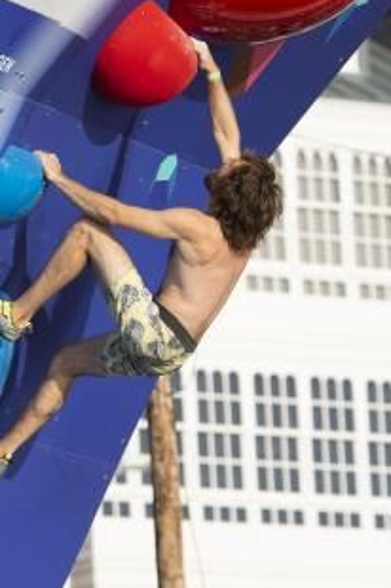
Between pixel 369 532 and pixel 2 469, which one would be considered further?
pixel 369 532

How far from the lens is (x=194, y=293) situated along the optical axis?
493 inches

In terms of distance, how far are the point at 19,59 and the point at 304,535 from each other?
33.9 m

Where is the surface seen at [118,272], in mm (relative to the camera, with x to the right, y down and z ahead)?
(-330, -94, 12536)

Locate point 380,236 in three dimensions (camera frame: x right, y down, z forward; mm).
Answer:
(3058, -957, 48308)

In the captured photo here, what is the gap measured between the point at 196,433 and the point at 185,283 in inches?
1300

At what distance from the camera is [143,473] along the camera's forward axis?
45183 millimetres

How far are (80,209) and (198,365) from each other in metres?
32.4

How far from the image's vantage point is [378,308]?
4780cm

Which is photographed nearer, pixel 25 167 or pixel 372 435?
pixel 25 167

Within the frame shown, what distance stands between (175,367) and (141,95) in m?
1.32

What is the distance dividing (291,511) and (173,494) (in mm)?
18183

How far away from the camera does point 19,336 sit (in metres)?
13.2

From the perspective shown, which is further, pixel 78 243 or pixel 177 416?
pixel 177 416

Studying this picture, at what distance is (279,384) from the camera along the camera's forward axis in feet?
152

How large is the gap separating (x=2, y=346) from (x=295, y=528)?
33391 millimetres

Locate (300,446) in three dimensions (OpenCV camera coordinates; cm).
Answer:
(167, 242, 4632)

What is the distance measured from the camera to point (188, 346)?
1259 centimetres

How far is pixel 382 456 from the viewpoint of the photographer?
47.0 m

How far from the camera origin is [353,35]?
1446cm

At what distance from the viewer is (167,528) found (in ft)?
93.0
